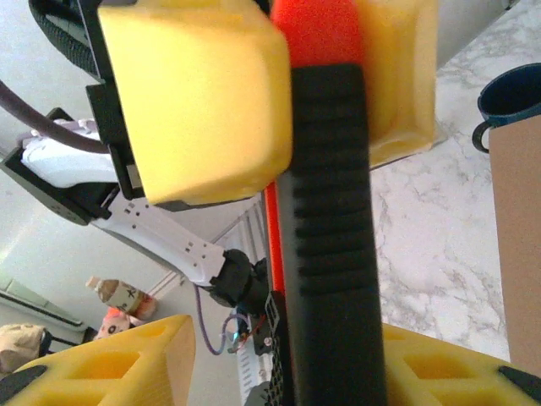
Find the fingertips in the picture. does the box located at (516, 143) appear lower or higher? higher
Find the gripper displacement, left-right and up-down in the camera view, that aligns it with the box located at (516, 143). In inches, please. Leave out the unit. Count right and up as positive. (+8.4, +0.0)
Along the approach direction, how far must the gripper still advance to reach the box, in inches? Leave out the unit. 8.6
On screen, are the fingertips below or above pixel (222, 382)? above
